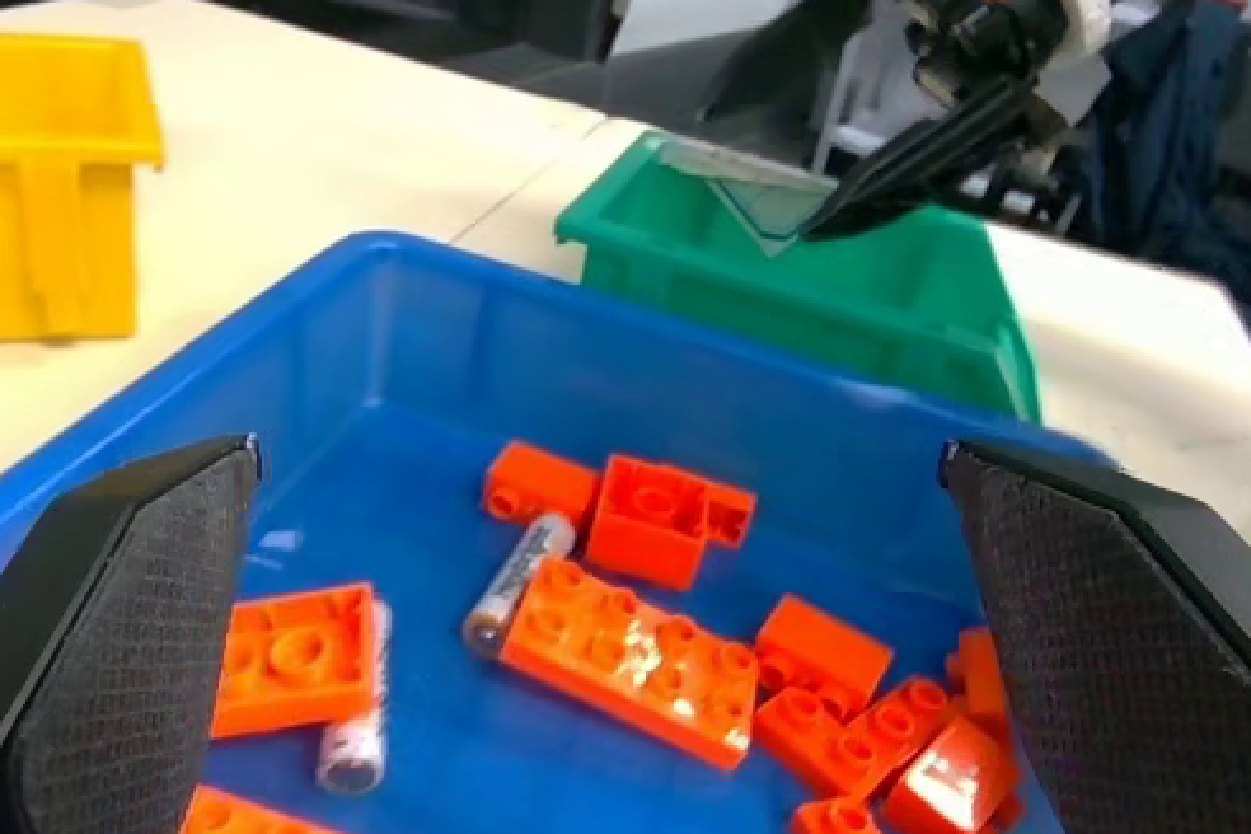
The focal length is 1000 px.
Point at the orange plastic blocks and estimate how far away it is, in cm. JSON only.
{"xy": [629, 652], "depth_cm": 23.7}
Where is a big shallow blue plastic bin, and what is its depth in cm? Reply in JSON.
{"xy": [334, 326], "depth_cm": 30.0}
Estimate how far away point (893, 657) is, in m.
0.27
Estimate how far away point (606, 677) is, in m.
0.23
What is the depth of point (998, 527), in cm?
9.0
